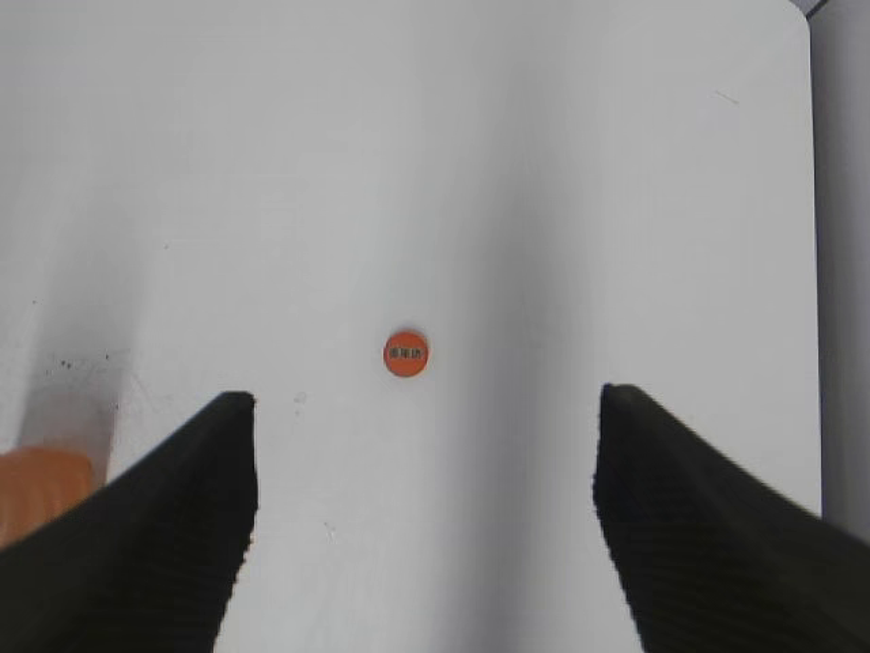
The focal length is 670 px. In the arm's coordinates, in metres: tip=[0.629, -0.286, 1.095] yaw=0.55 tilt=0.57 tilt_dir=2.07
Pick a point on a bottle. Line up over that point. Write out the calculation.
Bottle: at (42, 475)
Going straight down, the gripper lands at: (406, 407)
Offset right in the image ≈ -0.202 m
Offset up in the image ≈ -0.035 m
Image right, in the arm's axes = (cos(yaw), sin(yaw)) = (cos(0.55), sin(0.55)) = (0.853, 0.523)
Image up, in the arm's axes = (-sin(yaw), cos(yaw)) = (-0.523, 0.853)
Move = offset right * image right + offset up * image up = -0.202 * (0.853, 0.523) + (-0.035) * (-0.523, 0.853) = (-0.154, -0.136) m
Goal = tip + move = (0.629, -0.286) + (-0.154, -0.136) = (0.475, -0.422) m
Distance to move = sqrt((-0.154)^2 + (-0.136)^2) = 0.205 m
Lined up before moving (within 0.02 m)? 0.205 >= 0.02, so no
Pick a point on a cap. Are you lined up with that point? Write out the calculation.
Cap: at (405, 355)
Going straight down, the gripper lands at: (406, 407)
Offset right in the image ≈ -0.001 m
Offset up in the image ≈ 0.033 m
Image right, in the arm's axes = (cos(yaw), sin(yaw)) = (cos(0.55), sin(0.55)) = (0.853, 0.523)
Image up, in the arm's axes = (-sin(yaw), cos(yaw)) = (-0.523, 0.853)
Move = offset right * image right + offset up * image up = -0.001 * (0.853, 0.523) + 0.033 * (-0.523, 0.853) = (-0.018, 0.028) m
Goal = tip + move = (0.629, -0.286) + (-0.018, 0.028) = (0.611, -0.258) m
Distance to move = sqrt((-0.018)^2 + 0.028^2) = 0.033 m
Lined up (within 0.02 m)? 0.033 >= 0.02, so no
